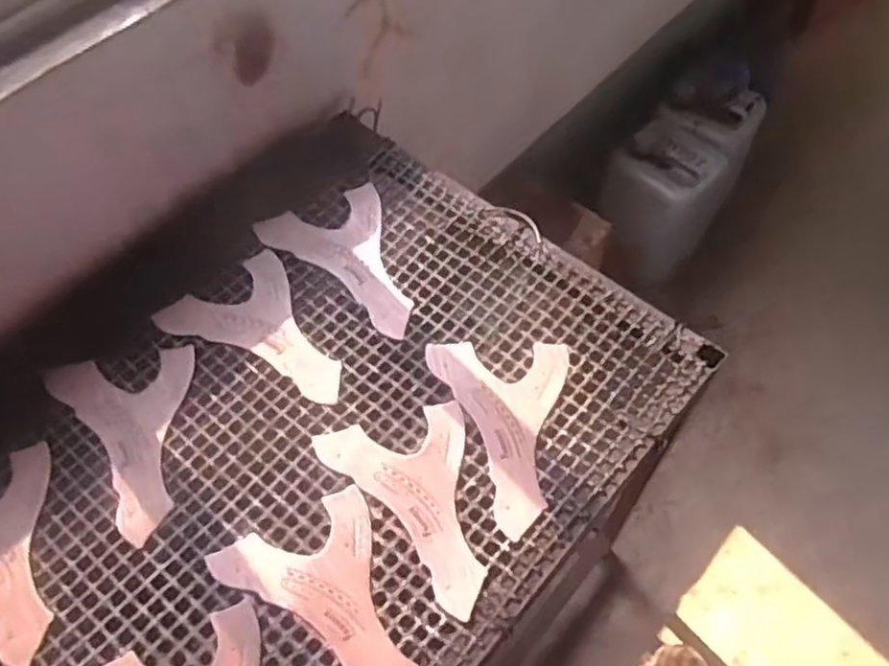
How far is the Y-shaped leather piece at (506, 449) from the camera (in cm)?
75.2
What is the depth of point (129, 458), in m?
0.75
